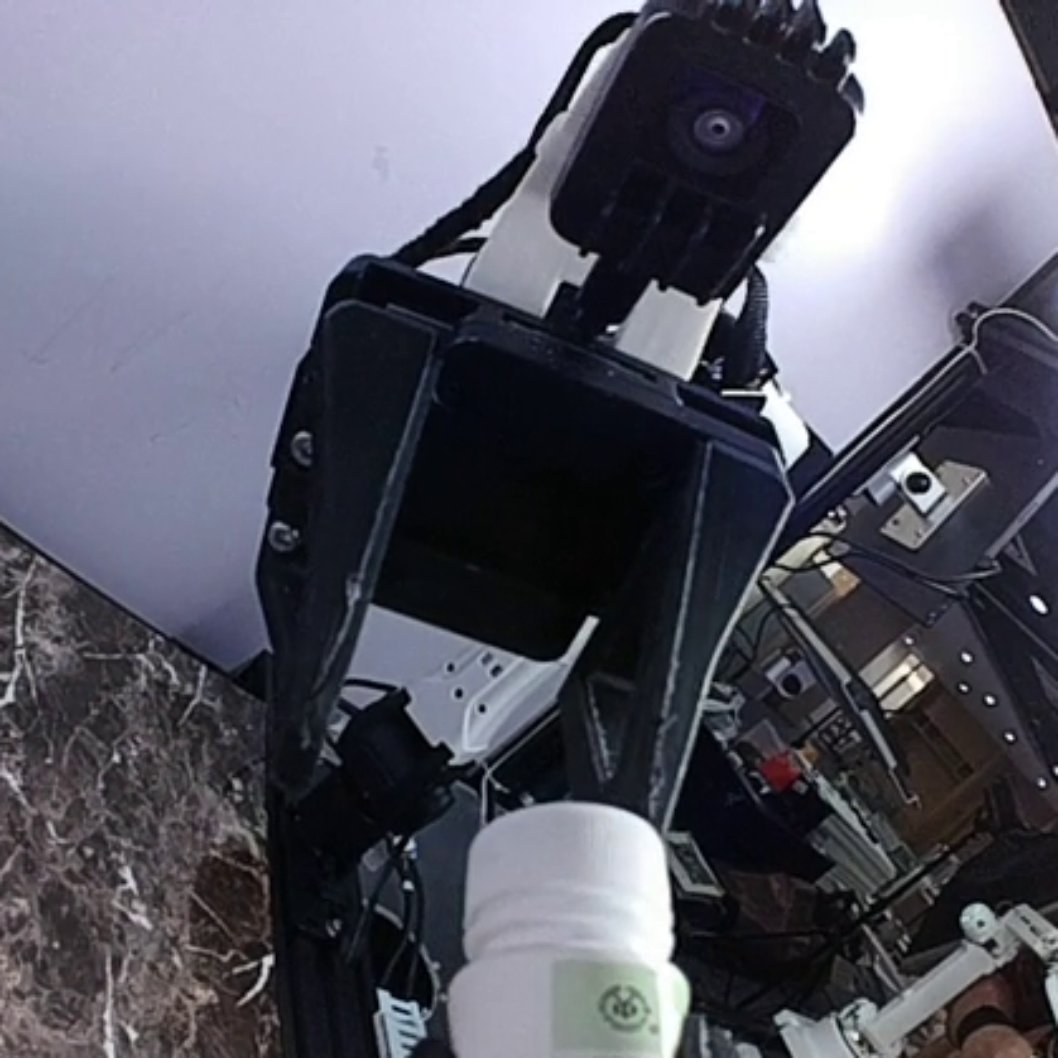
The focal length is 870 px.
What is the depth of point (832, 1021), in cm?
102.1
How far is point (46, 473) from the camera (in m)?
0.634
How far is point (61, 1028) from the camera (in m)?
0.345
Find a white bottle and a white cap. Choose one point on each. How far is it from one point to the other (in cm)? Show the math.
White bottle: pixel (569, 998), depth ≈ 8.4 cm
White cap: pixel (559, 872), depth ≈ 9.6 cm
Gap across the image ≈ 1.0 cm
Depth gap = 9.6 - 8.4 = 1.2 cm
Straight-line distance = √(gap across the image² + depth gap²) = √(1.0² + 1.2²) = 1.6 cm
